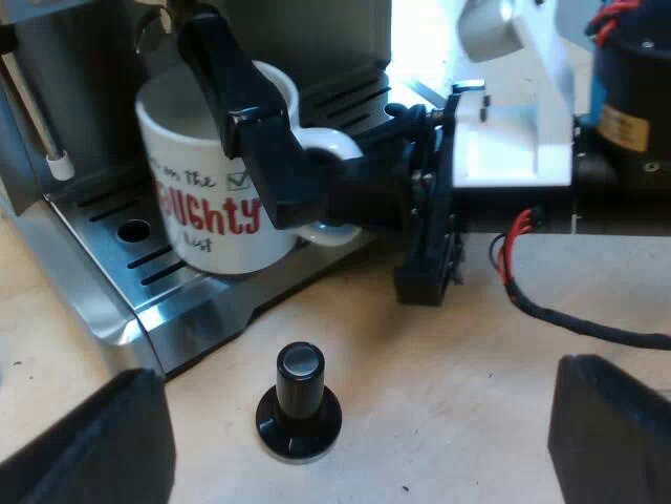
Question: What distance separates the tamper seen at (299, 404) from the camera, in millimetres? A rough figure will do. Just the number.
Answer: 337

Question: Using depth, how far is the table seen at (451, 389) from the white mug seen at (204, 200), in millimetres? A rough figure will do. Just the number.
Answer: 191

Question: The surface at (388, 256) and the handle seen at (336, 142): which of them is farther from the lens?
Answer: surface at (388, 256)

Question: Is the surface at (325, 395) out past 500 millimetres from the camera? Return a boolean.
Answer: False

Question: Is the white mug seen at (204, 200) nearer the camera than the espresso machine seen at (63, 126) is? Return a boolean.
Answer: True

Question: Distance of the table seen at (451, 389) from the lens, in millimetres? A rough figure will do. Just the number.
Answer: 398

